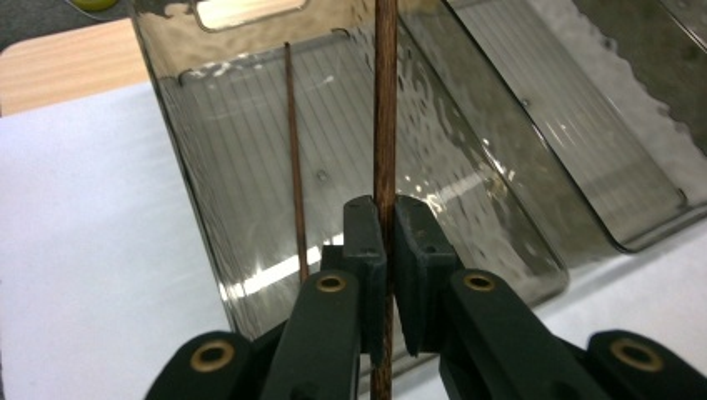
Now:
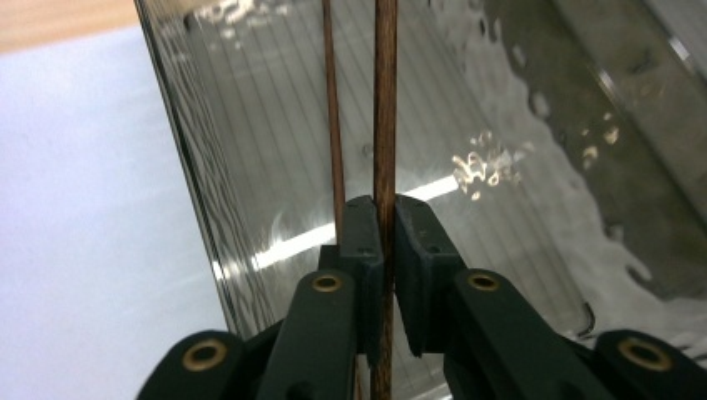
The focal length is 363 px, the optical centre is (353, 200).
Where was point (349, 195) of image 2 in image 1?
[307, 208]
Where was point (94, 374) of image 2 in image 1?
[113, 349]
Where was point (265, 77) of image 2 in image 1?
[242, 120]
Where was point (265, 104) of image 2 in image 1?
[242, 141]
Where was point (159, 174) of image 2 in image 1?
[160, 197]
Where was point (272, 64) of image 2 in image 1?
[247, 110]
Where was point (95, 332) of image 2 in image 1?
[114, 318]
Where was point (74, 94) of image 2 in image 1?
[91, 137]
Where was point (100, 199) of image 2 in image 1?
[115, 217]
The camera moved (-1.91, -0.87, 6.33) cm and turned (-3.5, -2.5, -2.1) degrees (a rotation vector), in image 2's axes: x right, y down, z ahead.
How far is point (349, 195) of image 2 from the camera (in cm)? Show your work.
Same point in image 1: (307, 208)
Lens distortion: small
With the camera's turn undone = (307, 208) rotated by (3.5, 2.5, 2.1) degrees = (323, 184)
Disparity in x = 323 - 349 = -26 px
Pixels from centre = 323 - 353 = -30 px
Depth = (focal length × move right - pixels from centre × move ahead) / disparity = (363 × (-1.91) - (-30) × 6.33) / (-26) = (-693.33 - (-189.9)) / (-26) = -503.43 / (-26) = 19.4 cm
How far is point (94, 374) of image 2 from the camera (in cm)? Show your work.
Same point in image 1: (113, 349)
Lens distortion: small
With the camera's turn undone = (113, 349) rotated by (3.5, 2.5, 2.1) degrees = (135, 312)
Disparity in y = 312 - 374 = -62 px
Pixels from centre = 312 - 200 = 112 px
Depth = (focal length × move down - pixels from centre × move ahead) / disparity = (363 × (-0.87) - 112 × 6.33) / (-62) = (-315.81 - 708.96) / (-62) = -1024.77 / (-62) = 16.5 cm
